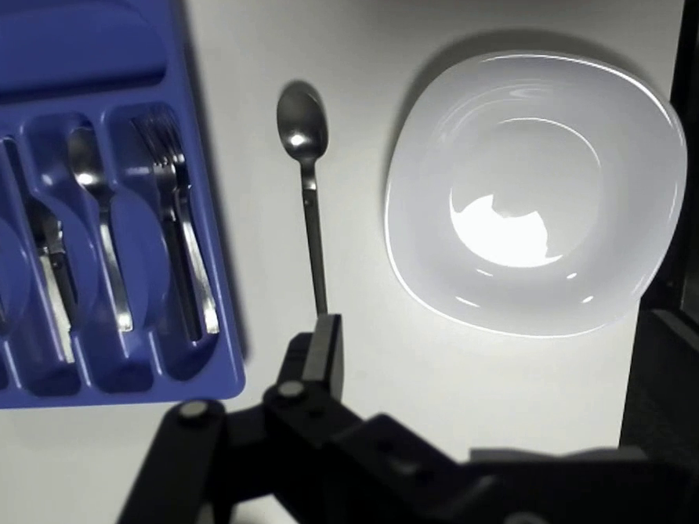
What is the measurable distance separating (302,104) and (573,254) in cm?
24.7

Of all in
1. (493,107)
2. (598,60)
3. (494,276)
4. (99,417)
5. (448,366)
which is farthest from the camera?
(99,417)

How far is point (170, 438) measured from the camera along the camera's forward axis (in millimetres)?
102

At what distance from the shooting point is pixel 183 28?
435 millimetres

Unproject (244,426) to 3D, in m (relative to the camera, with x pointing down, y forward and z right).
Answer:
(0.035, 0.115, -0.022)

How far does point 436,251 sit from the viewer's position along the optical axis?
43.8 cm

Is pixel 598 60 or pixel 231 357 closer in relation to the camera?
pixel 598 60

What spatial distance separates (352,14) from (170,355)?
0.320 meters

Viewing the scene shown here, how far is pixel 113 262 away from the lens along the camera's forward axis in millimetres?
489

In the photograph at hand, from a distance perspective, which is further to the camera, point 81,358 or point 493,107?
point 81,358

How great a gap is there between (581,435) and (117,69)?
0.507 m

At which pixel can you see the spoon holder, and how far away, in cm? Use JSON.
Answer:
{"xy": [49, 52], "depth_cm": 45.7}

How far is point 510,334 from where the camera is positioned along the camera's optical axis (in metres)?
0.459

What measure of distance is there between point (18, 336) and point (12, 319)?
0.016 m

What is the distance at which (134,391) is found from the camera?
481 mm

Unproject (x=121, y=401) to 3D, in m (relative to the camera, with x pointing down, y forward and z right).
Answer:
(0.123, 0.484, -0.199)

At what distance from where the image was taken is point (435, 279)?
43.2 centimetres

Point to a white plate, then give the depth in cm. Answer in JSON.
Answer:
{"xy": [535, 174], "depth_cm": 41.7}

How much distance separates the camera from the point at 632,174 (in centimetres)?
39.5
